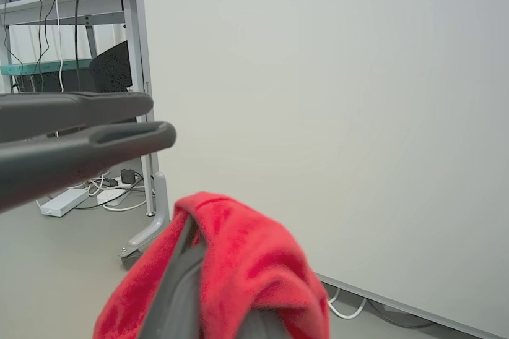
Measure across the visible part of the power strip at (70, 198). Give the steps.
True span ≈ 19.5 cm
Endpoints: (45, 214), (86, 189)
Apparent span = √((86 - 45)² + (214 - 189)²) = 48 px
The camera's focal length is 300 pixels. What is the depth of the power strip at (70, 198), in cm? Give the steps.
Depth = focal length × true span / apparent span = 300 × 19.5 / 48 = 121.9 cm
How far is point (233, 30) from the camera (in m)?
0.639
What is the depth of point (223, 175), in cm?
80.9
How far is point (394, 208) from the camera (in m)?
0.602
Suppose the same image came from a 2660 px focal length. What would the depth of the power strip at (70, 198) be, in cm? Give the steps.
Depth = focal length × true span / apparent span = 2660 × 19.5 / 48 = 1080.6 cm
